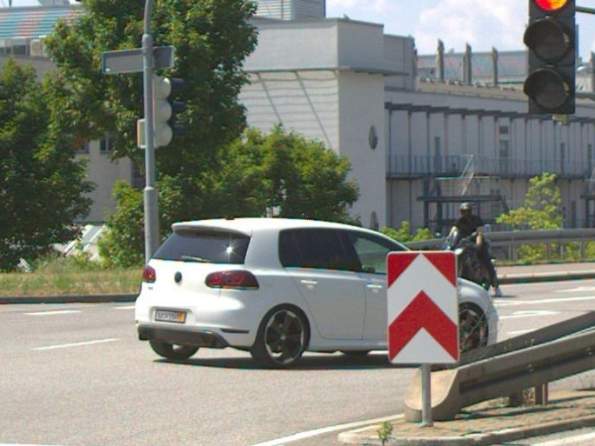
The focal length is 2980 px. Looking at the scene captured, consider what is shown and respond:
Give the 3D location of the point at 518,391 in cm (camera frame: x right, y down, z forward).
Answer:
(163, 124, 2199)

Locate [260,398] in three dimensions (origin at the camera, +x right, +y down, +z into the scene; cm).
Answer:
(-30, 140, 2391)

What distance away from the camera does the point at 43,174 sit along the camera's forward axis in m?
78.6

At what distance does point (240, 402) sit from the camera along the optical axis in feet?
76.6

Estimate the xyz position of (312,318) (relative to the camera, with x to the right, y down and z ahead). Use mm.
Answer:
(153, 931, 29288)

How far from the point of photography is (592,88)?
23067 mm

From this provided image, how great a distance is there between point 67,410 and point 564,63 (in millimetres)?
4545

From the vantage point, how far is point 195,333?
28.9 meters

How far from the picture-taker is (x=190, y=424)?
2074 cm

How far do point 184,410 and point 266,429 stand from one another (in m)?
1.76

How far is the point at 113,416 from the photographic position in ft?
71.1

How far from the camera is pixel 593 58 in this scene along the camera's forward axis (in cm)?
2309

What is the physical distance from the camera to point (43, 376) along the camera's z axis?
2596 centimetres

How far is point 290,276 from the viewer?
29.1 metres
